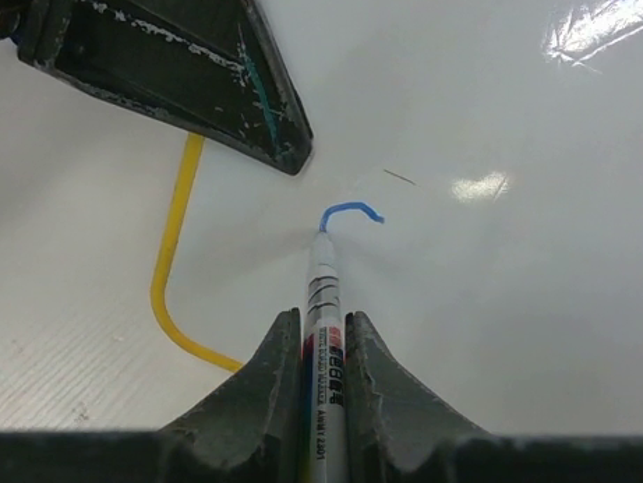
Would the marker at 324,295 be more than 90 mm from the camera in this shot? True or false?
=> True.
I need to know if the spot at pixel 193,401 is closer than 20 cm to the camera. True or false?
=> False.
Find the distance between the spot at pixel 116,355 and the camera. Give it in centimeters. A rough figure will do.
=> Roughly 27 cm.
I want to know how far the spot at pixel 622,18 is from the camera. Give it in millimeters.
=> About 164 mm.
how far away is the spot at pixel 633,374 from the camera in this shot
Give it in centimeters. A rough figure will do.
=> 21 cm from the camera.
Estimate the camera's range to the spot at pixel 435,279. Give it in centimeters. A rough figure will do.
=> Around 21 cm.
